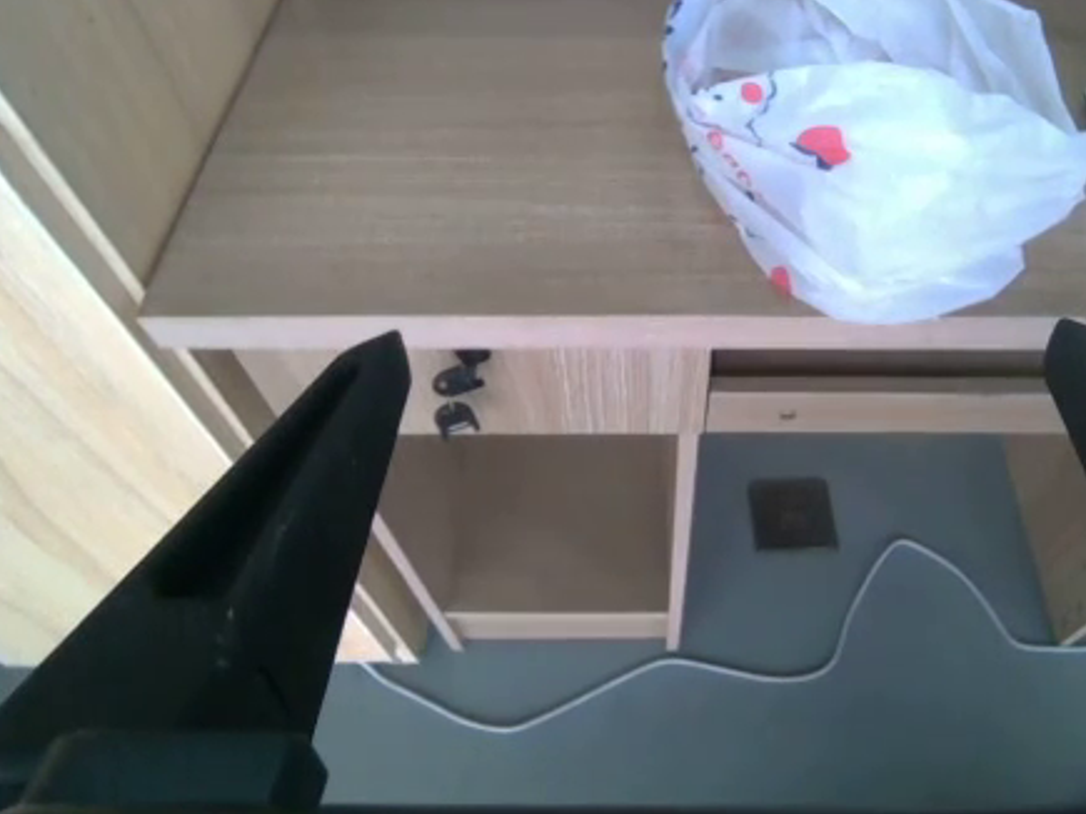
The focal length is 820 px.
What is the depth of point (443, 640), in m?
1.016
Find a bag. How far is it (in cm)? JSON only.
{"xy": [892, 153], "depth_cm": 37.1}
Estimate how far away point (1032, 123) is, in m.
0.381
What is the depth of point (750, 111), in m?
0.401
